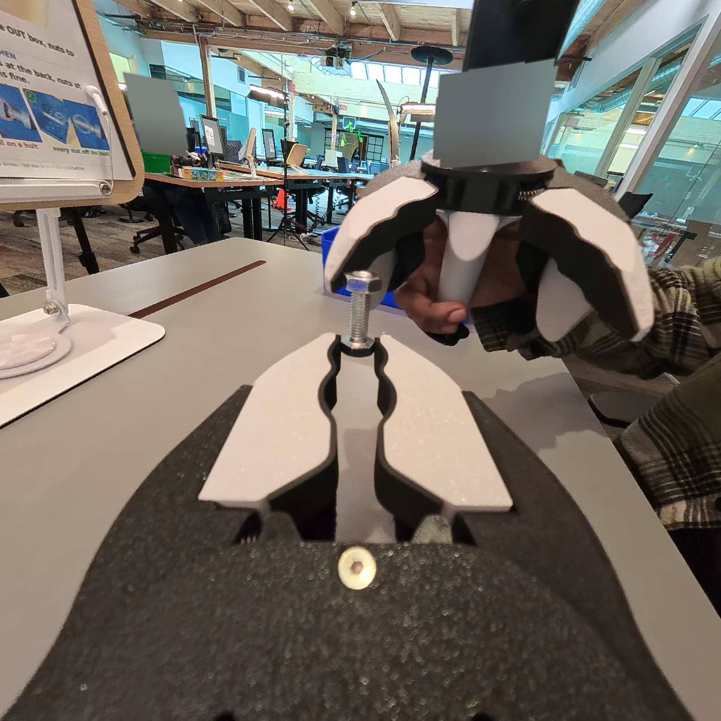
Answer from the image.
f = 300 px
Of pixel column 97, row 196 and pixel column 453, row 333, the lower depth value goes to pixel column 453, row 333.
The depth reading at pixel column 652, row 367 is 318 millimetres.
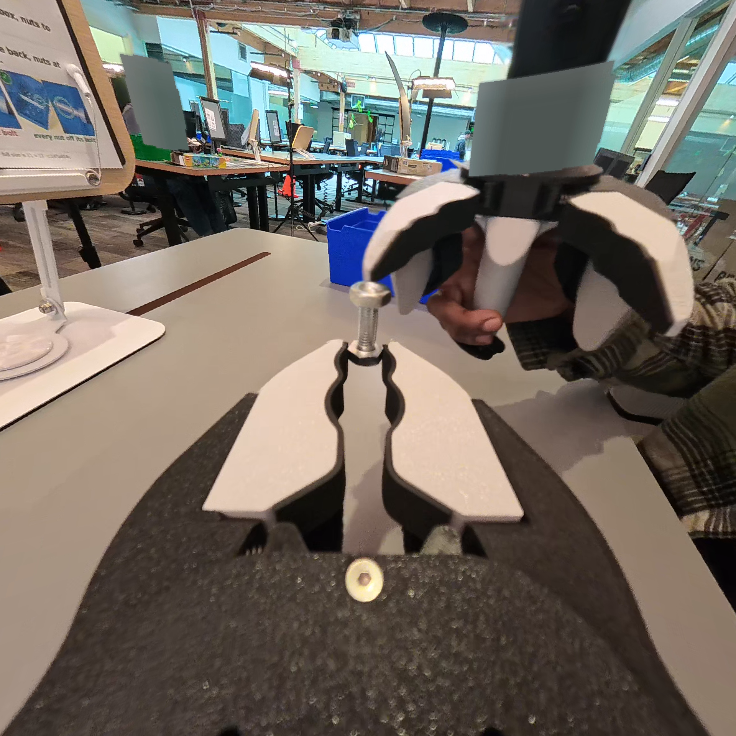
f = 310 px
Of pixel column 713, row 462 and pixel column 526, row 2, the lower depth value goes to pixel column 526, row 2.
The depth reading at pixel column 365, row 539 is 202 millimetres.
